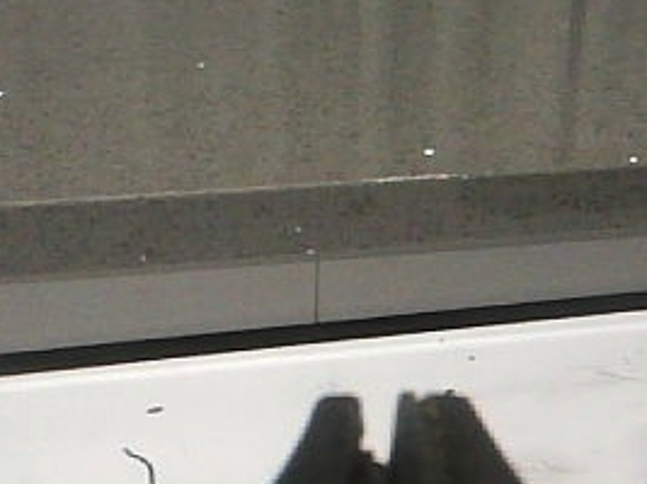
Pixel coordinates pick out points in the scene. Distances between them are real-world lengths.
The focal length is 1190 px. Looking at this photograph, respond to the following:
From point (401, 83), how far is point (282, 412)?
243 millimetres

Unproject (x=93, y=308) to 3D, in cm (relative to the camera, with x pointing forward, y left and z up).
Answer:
(61.6, 11.7, -3.4)

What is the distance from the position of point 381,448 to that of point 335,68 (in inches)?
11.24

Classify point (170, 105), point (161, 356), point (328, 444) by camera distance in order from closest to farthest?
point (328, 444)
point (161, 356)
point (170, 105)

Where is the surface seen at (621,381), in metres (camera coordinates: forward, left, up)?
(0.611, -0.155, -0.072)

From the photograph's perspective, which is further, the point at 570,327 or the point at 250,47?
the point at 250,47

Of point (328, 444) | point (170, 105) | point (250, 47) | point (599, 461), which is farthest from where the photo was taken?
point (250, 47)

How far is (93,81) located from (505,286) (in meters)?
0.281

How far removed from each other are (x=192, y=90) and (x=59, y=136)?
0.321 feet

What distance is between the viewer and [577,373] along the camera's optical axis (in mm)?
618

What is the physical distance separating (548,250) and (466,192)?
65 mm

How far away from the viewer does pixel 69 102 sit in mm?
699

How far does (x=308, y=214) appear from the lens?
23.90 inches

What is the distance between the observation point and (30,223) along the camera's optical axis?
0.585 meters

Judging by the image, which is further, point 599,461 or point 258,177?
point 258,177

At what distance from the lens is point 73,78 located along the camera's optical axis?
2.417 feet

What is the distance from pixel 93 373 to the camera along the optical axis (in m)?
0.620

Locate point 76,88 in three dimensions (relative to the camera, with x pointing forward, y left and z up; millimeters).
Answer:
(724, 148, 93)

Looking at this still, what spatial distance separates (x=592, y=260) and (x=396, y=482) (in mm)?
560

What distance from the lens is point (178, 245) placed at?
604 millimetres

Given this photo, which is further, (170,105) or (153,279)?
(170,105)

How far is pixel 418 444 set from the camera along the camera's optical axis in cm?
11.0

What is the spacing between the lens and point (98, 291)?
612 millimetres
